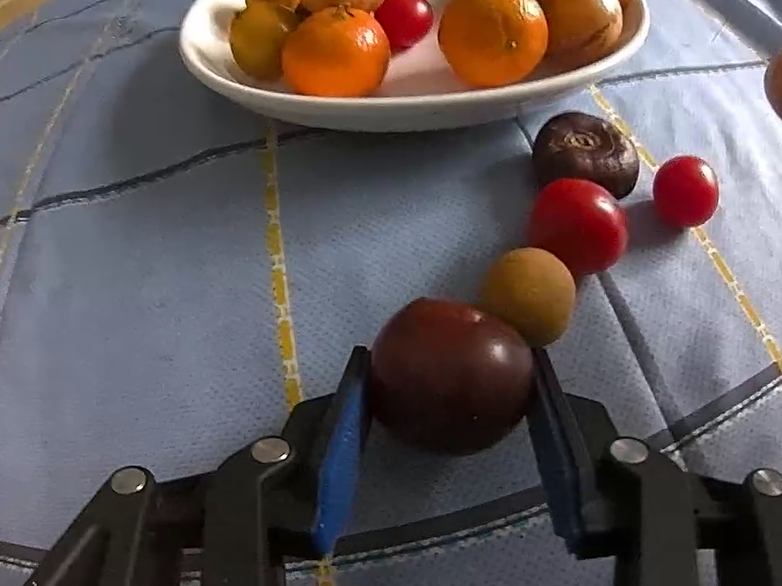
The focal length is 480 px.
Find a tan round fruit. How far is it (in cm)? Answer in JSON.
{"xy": [526, 289], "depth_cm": 13.0}
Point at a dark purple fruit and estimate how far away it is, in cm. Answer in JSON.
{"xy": [448, 374], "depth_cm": 9.8}
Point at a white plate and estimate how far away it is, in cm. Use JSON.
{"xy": [413, 75], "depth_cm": 21.5}
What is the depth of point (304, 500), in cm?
6.7
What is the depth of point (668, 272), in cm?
16.0
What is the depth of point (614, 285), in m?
0.156
